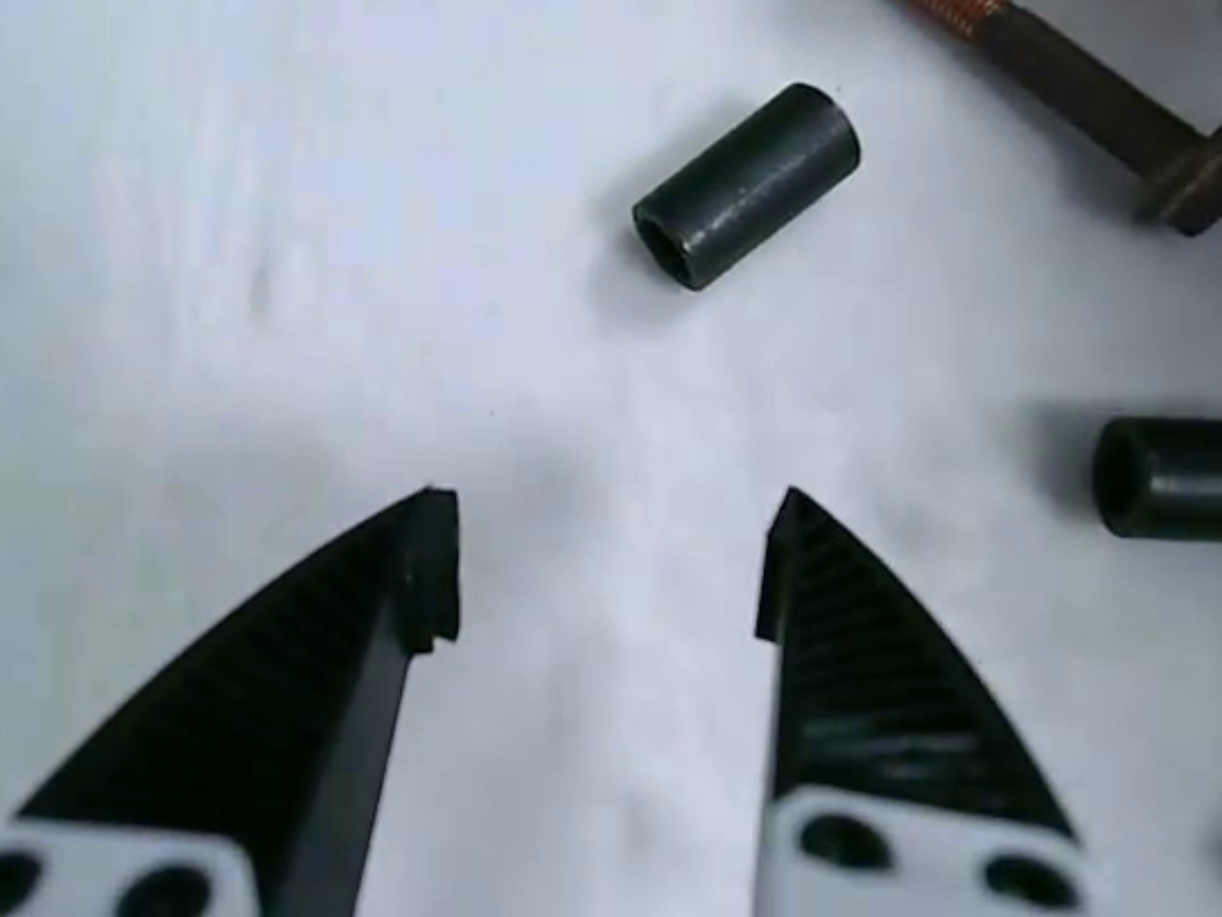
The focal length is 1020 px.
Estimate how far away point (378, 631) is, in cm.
10.7
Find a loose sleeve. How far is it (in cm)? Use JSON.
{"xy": [742, 186], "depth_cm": 16.3}
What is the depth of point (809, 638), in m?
0.102
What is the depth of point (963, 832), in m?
0.077
